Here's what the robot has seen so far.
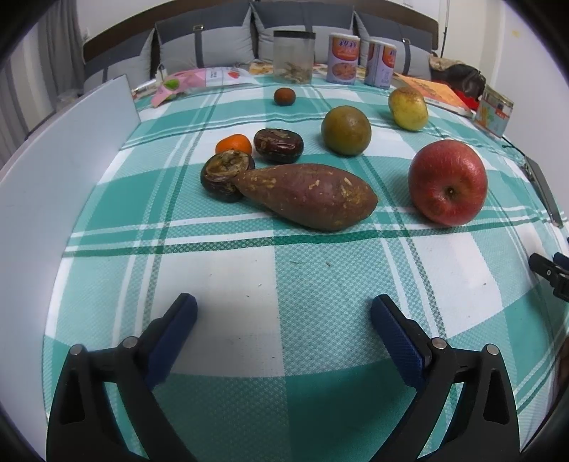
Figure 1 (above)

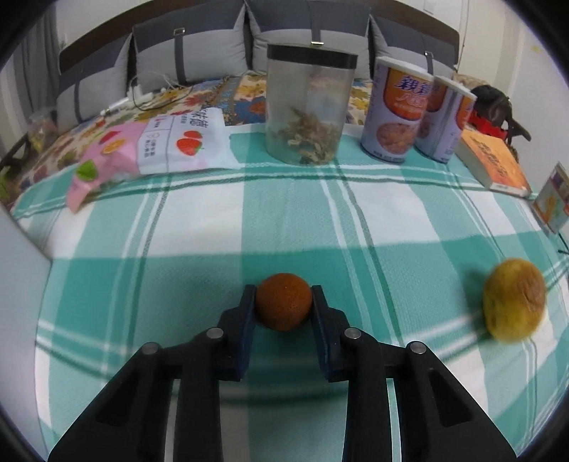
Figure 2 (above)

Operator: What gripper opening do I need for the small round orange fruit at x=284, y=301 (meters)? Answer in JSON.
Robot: {"answer_m": 0.028}
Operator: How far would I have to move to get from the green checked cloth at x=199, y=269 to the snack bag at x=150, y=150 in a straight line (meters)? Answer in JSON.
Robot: {"answer_m": 0.137}
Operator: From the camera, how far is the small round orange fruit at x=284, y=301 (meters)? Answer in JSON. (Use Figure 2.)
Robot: {"answer_m": 0.099}
